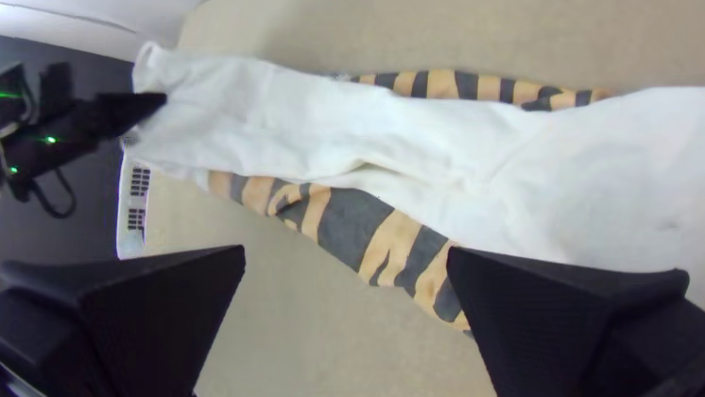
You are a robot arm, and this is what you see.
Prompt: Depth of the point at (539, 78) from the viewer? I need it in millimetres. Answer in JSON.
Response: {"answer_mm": 174}

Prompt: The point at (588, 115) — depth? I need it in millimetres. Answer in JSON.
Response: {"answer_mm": 140}

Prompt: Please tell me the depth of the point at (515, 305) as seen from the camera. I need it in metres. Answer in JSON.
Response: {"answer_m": 0.069}

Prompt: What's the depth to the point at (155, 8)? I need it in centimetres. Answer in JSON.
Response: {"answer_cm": 57.8}

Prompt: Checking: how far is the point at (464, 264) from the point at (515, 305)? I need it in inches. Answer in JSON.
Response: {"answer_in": 1.1}

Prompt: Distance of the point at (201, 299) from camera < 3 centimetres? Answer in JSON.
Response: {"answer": false}

